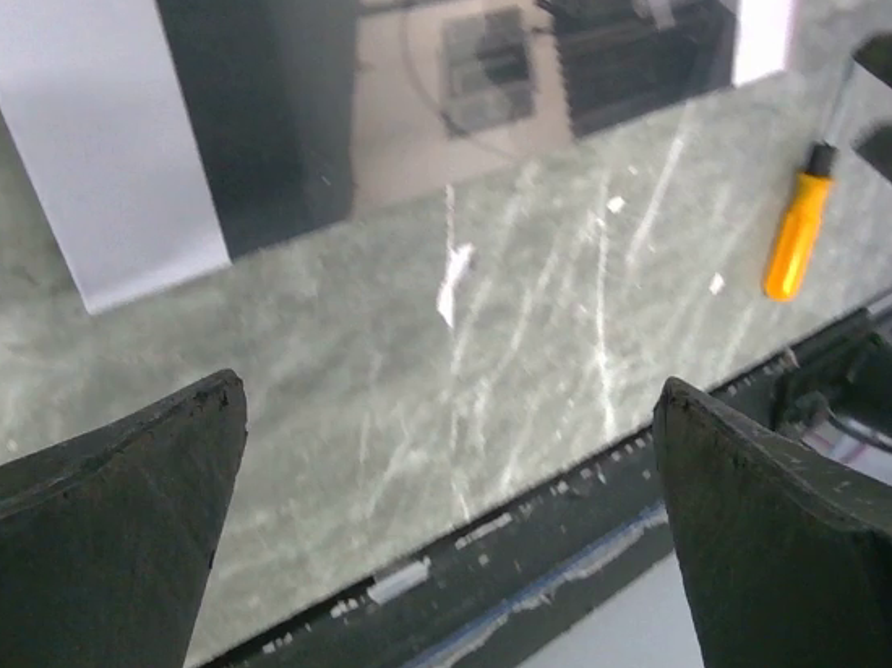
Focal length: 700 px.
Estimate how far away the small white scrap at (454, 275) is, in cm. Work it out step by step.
Actual size: about 2.8 cm
Endpoints: (443, 318), (463, 244)
Size in pixels = sqrt((463 - 443)^2 + (318 - 244)^2) = 77 px
Depth = focal length * actual size / size in pixels = 700 * 2.8 / 77 = 25.5 cm
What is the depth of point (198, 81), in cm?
17.0
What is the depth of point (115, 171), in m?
0.166
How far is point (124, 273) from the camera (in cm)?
17.7
